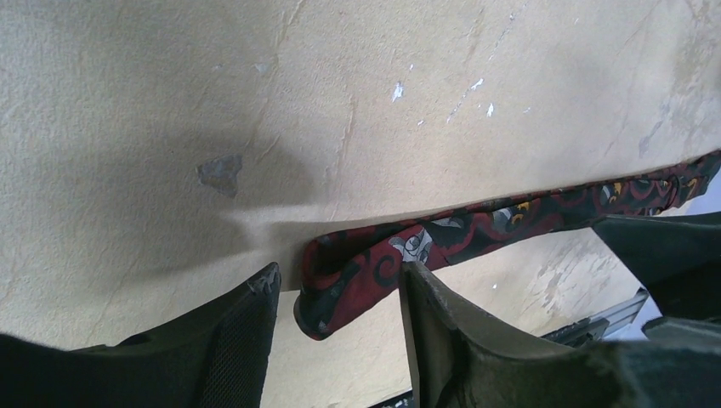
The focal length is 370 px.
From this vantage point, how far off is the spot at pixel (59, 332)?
Roughly 0.128 m
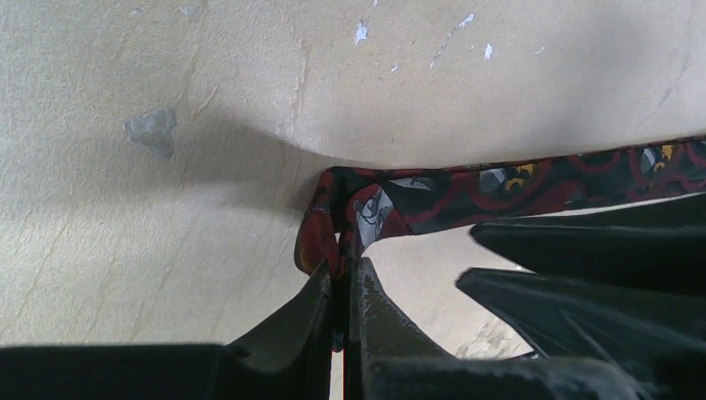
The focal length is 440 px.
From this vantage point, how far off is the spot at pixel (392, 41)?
Roughly 0.179 m
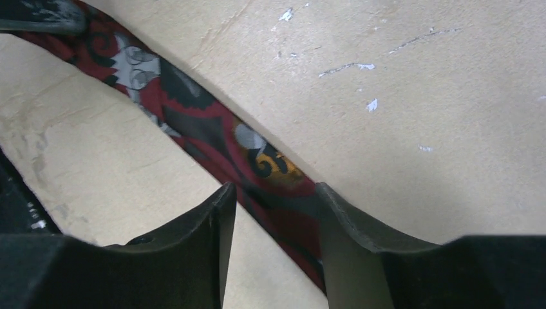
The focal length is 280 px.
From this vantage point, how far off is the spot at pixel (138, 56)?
Roughly 0.172 m
